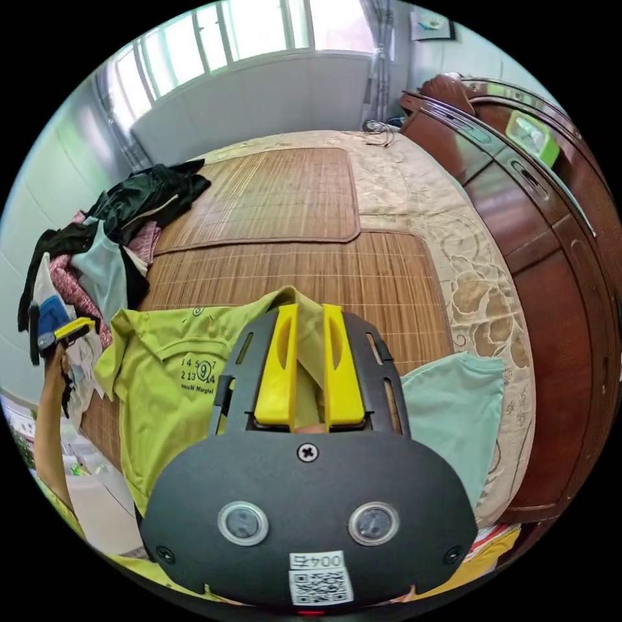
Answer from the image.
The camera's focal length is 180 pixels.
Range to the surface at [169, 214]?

around 540 mm

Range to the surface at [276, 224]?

around 477 mm

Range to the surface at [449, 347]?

around 327 mm

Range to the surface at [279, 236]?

around 459 mm

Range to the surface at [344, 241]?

around 440 mm

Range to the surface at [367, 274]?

around 407 mm

